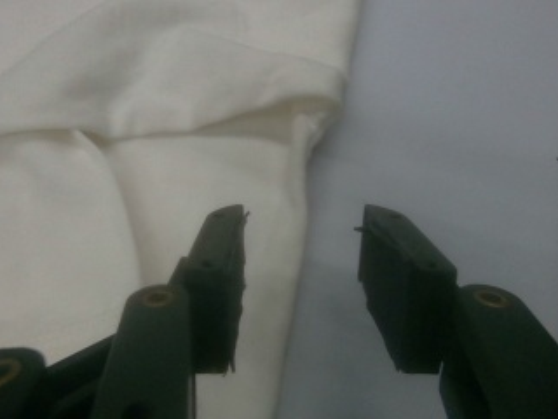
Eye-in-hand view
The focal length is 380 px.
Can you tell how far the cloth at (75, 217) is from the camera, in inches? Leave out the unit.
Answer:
5.4
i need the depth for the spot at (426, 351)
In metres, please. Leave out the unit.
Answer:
0.072
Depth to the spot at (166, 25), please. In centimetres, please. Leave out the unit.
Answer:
17.7
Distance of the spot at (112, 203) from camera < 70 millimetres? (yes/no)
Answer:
No
